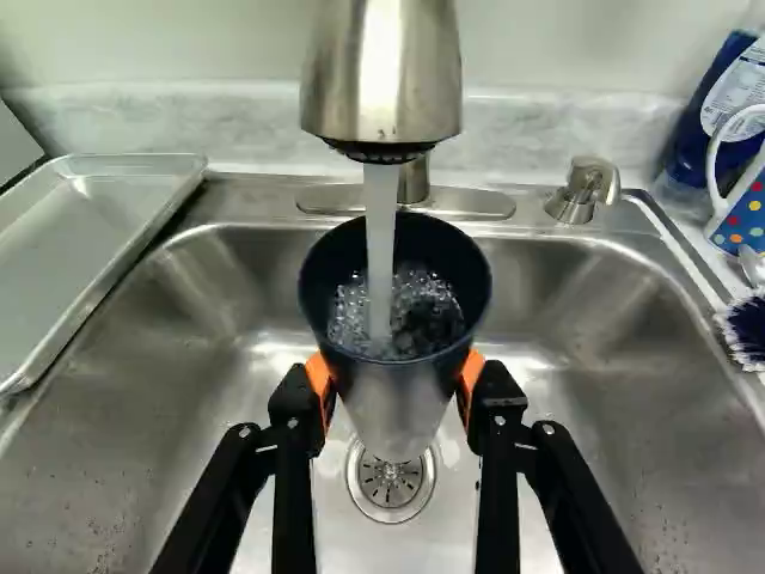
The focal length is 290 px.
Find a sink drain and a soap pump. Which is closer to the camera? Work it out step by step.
Sink drain: at (390, 481), depth ≈ 35.3 cm
Soap pump: at (583, 189), depth ≈ 30.3 cm
Depths: 30.3 < 35.3
Closer: soap pump
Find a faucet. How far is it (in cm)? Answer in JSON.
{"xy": [383, 85], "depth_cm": 7.5}
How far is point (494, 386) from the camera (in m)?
0.131
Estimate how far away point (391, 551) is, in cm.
31.0
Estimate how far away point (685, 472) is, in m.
0.236
